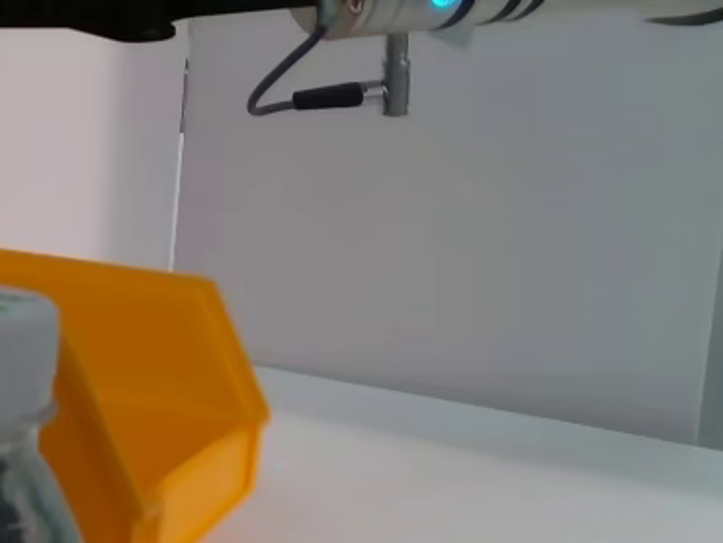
Q1. If I'm looking through this camera, how far away is the spot at (425, 397)?
A1. 89.3 cm.

Q2. If I'm looking through this camera, how far away is the spot at (40, 268)?
A2. 57.5 cm.

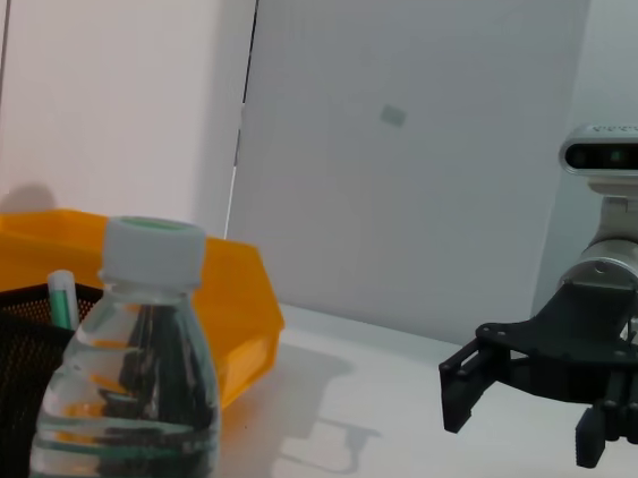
Q3. If I'm looking through this camera, how far away is the spot at (112, 312)?
A3. 20.5 cm.

Q4. If I'm looking through this camera, how far away is the spot at (406, 112)?
A4. 86.2 cm.

